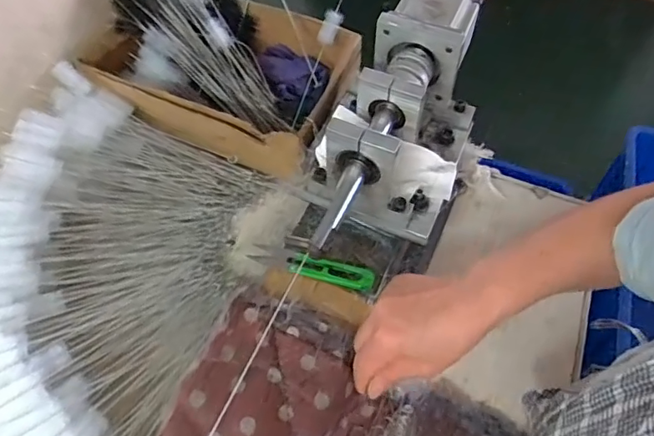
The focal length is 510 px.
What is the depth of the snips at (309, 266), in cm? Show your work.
Edge pixels: (246, 248), (374, 283)
Actual size ~ 12.4 cm
Apparent size = sqrt((374 - 246)**2 + (283 - 248)**2) = 133 px
Depth = focal length * actual size / apparent size = 510 * 12.4 / 133 = 47.5 cm
